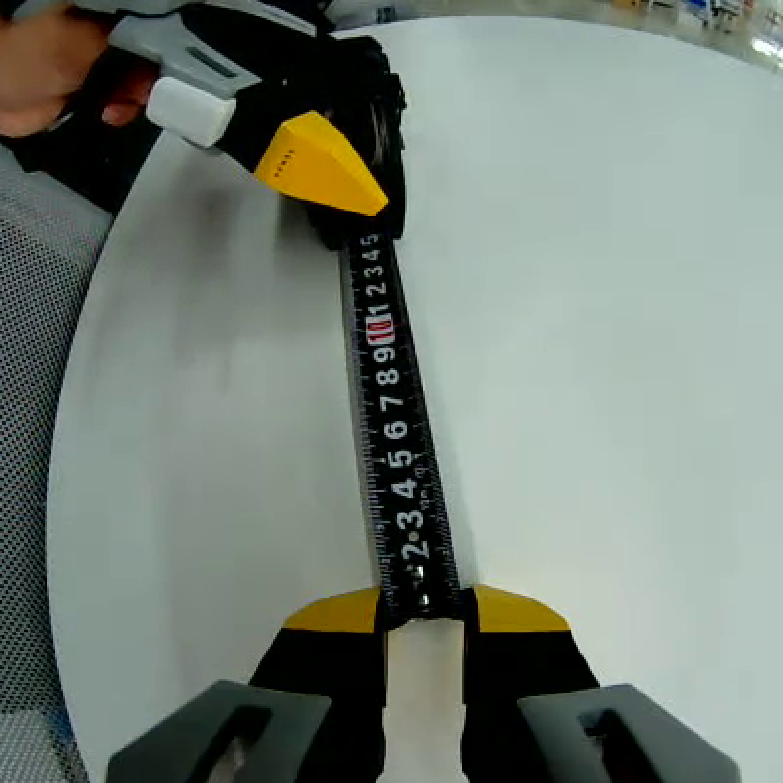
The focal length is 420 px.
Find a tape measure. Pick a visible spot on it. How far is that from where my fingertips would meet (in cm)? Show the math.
Where the fingertips would meet: at (440, 572), depth ≈ 12.5 cm
Tape measure: at (404, 496), depth ≈ 11.9 cm
Forward = object depth − fingertip depth = 11.9 − 12.5 = -0.6 cm
Right of the fingertips ≈ -1.1 cm
Down from the fingertips ≈ -2.8 cm
Straight-line distance = √(forward² + right² + down²) = √((-0.6)² + (-1.1)² + (-2.8)²) = 3.1 cm
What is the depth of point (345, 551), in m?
0.136
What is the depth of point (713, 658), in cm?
10.7
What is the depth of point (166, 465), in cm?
15.2
